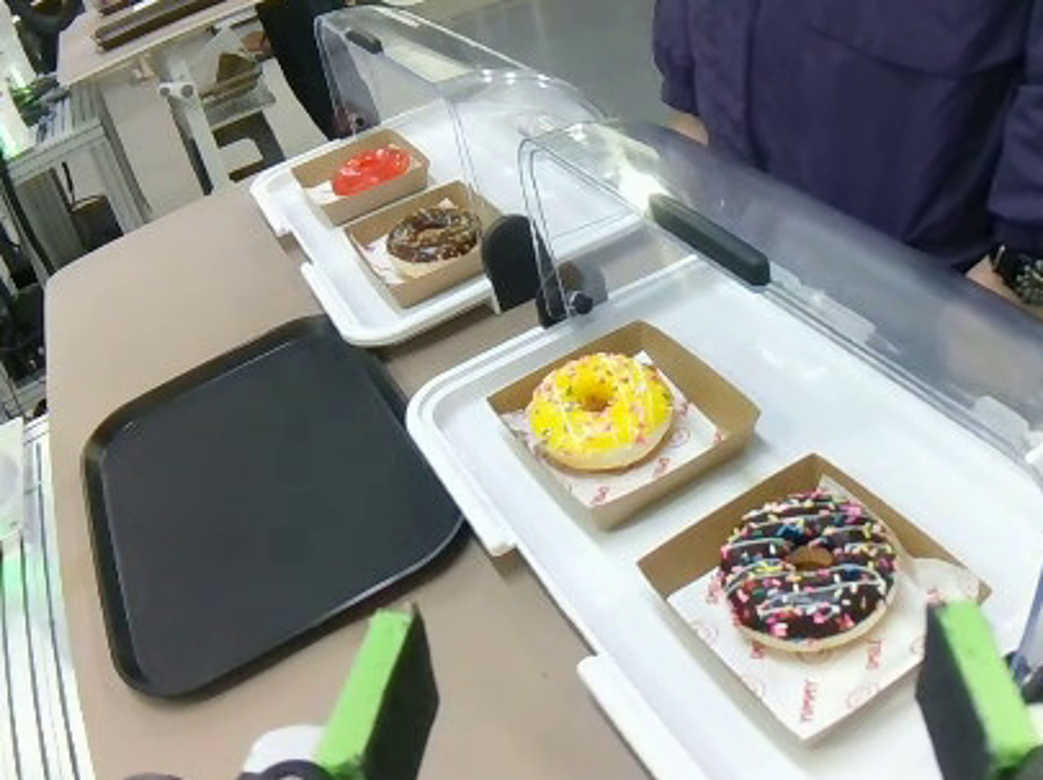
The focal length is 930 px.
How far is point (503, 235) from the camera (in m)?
0.730
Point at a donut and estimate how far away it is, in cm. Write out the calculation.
Location: (807, 565)
Edges: (728, 596), (894, 549)
Apparent size = √((894 − 728)² + (596 − 549)²) = 173 px
Real size ≈ 8.9 cm
Distance from the camera = focal length × real size / apparent size = 930 × 8.9 / 173 = 47.8 cm
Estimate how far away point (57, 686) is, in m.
0.666
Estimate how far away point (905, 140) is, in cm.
63.5
